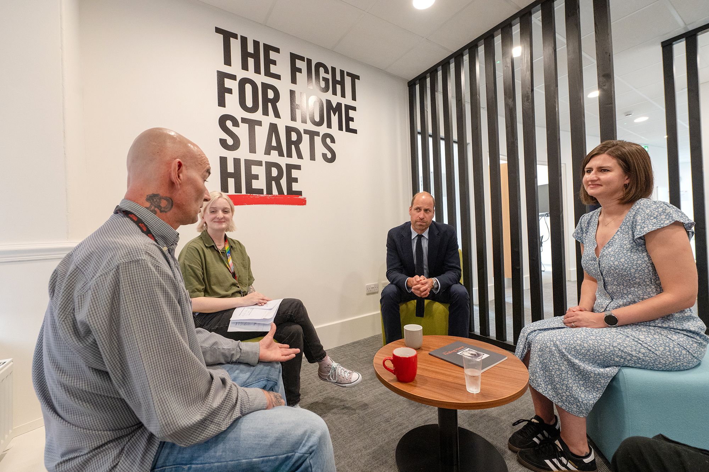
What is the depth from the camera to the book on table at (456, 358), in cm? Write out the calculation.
Edges: (429, 352), (506, 358)
True size across the view ≈ 36.4 cm
Size in pixels = √((506 − 429)² + (358 − 352)²) = 77 px
Focal length ≈ 310 px
Distance from the camera = focal length × true size / size in pixels = 310 × 36.4 / 77 = 146.5 cm
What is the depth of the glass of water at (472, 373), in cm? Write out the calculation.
Edges: (469, 348), (477, 393)
True size across the view ≈ 17.0 cm
Size in pixels = √((477 − 469)² + (393 − 348)²) = 46 px
Distance from the camera = focal length × true size / size in pixels = 310 × 17.0 / 46 = 114.6 cm
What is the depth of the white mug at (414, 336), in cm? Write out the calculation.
Edges: (414, 324), (414, 348)
True size across the view ≈ 12.5 cm
Size in pixels = 348 − 324 = 24 px
Distance from the camera = focal length × true size / size in pixels = 310 × 12.5 / 24 = 161.5 cm
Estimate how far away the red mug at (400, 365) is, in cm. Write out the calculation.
Edges: (402, 347), (402, 382)
True size across the view ≈ 14.1 cm
Size in pixels = 382 − 347 = 35 px
Distance from the camera = focal length × true size / size in pixels = 310 × 14.1 / 35 = 124.9 cm
